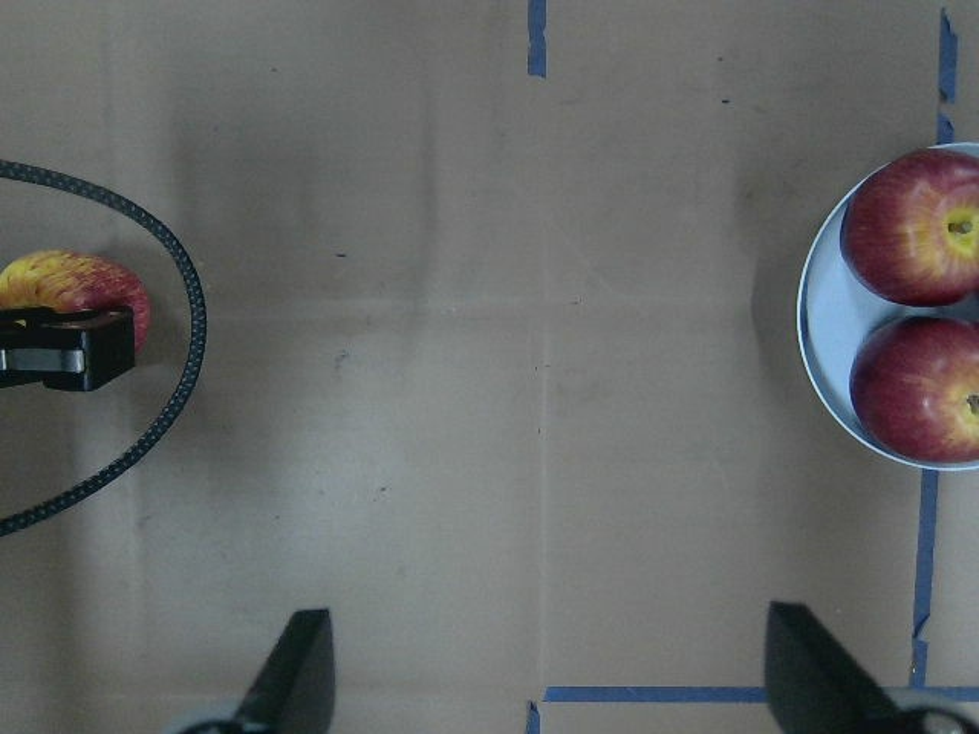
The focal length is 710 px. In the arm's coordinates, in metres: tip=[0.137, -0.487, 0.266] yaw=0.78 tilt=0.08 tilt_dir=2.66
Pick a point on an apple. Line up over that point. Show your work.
Apple: pixel (909, 237)
Going straight down, the gripper lands at: (525, 455)
Error right in the image ~ 0.185 m
Error up in the image ~ 0.115 m
Image right, in the arm's axes = (cos(yaw), sin(yaw)) = (cos(0.78), sin(0.78)) = (0.711, 0.703)
Image up, in the arm's axes = (-sin(yaw), cos(yaw)) = (-0.703, 0.711)
Move = error right * image right + error up * image up = 0.185 * (0.711, 0.703) + 0.115 * (-0.703, 0.711) = (0.051, 0.212) m
New position = tip + move = (0.137, -0.487) + (0.051, 0.212) = (0.188, -0.275) m
Length of the move = sqrt(0.051**2 + 0.212**2) = 0.218 m
Lined up before the move (within 0.02 m)? 0.218 >= 0.02, so no
